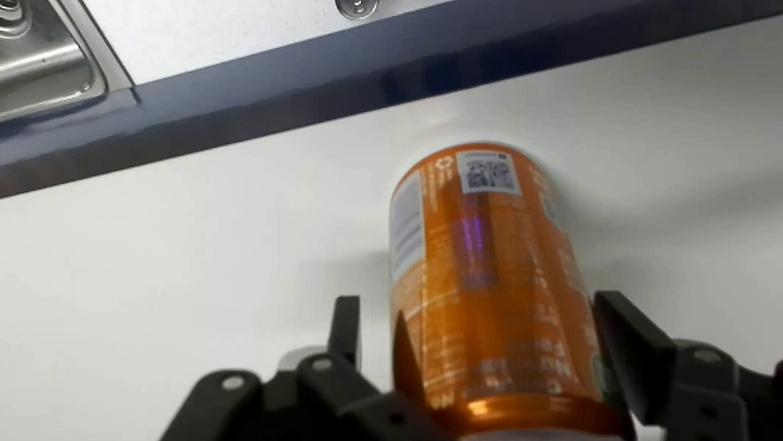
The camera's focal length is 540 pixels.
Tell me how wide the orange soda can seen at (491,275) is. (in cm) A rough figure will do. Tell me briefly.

Maybe 5 centimeters.

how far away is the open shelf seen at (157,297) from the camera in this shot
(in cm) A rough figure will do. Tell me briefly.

Roughly 23 centimeters.

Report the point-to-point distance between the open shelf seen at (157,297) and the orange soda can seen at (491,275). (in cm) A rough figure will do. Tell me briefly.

15 centimeters or so.

